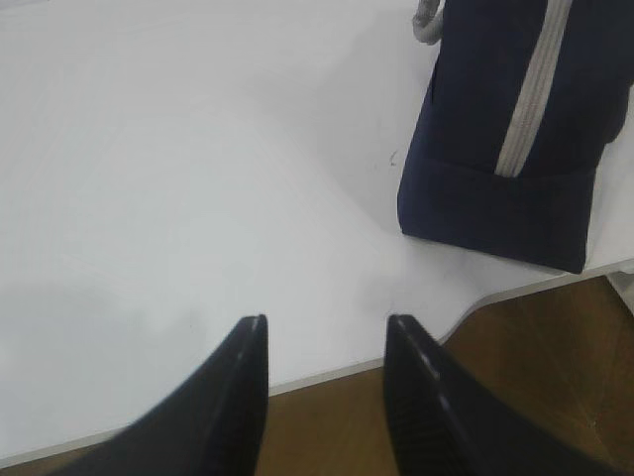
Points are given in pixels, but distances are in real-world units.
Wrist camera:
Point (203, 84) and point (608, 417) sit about 103.9 centimeters from each other.
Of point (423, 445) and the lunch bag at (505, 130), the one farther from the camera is the lunch bag at (505, 130).
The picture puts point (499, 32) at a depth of 26.0 centimeters.
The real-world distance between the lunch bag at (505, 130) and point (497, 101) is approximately 1.8 centimeters.
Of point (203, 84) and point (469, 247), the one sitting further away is point (203, 84).
